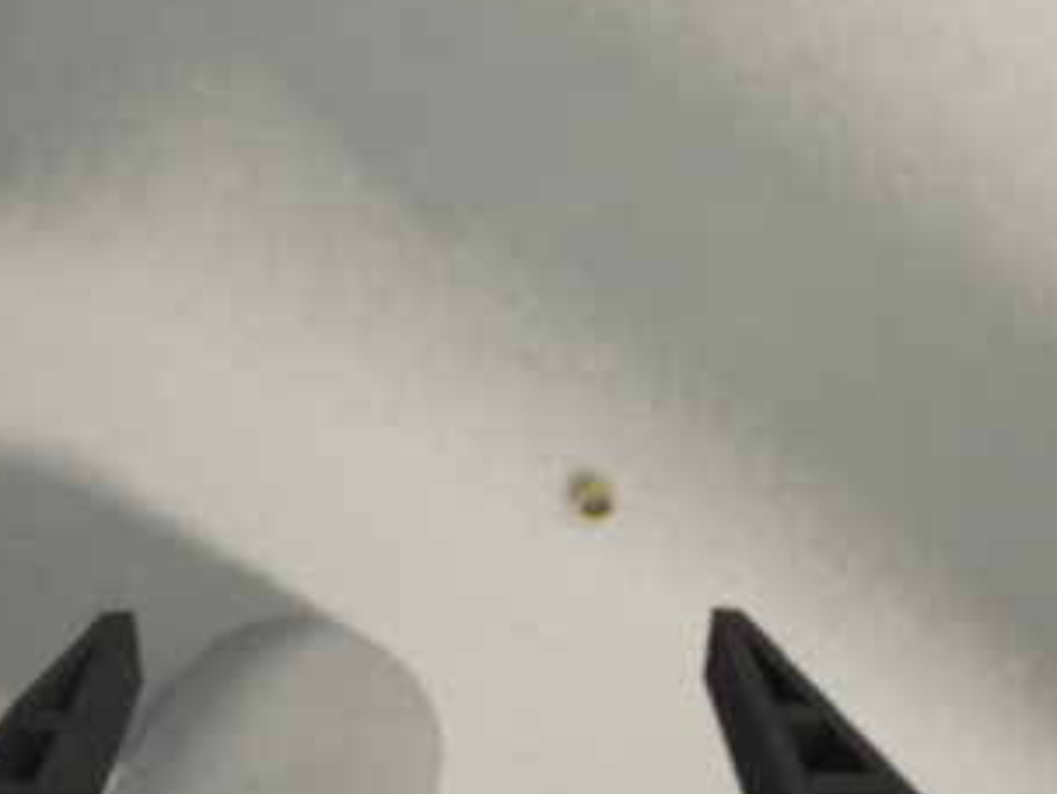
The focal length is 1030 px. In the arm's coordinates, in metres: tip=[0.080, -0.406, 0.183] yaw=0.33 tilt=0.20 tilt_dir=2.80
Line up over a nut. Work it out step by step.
Nut: pixel (596, 512)
Going straight down, the gripper lands at: (491, 409)
Error right in the picture: about 0.028 m
Error up in the picture: about -0.024 m
Picture right, in the arm's axes = (cos(yaw), sin(yaw)) = (cos(0.33), sin(0.33)) = (0.946, 0.324)
Picture up, in the arm's axes = (-sin(yaw), cos(yaw)) = (-0.324, 0.946)
Move = error right * picture right + error up * picture up = 0.028 * (0.946, 0.324) + (-0.024) * (-0.324, 0.946) = (0.034, -0.014) m
Target = tip + move = (0.080, -0.406) + (0.034, -0.014) = (0.114, -0.420) m
Distance to move = sqrt(0.034^2 + (-0.014)^2) = 0.037 m
Lined up before the move (within 0.02 m)? 0.037 >= 0.02, so no
